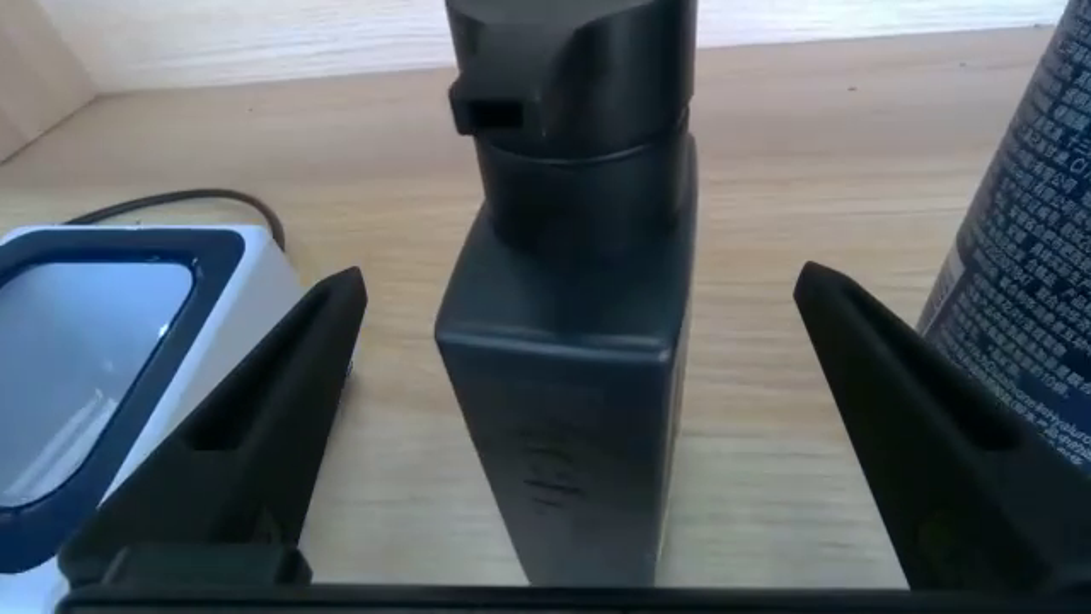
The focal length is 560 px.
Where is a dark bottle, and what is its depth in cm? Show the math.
Pixel: (563, 318)
Endpoints: (449, 286), (687, 295)
Size in pixels = √((687 - 449)² + (295 - 286)²) = 238 px
Physical size ≈ 3.5 cm
Depth = focal length × physical size / size in pixels = 560 × 3.5 / 238 = 8.2 cm
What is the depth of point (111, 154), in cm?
37.5
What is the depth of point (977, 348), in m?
0.123
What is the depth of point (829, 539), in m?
0.158
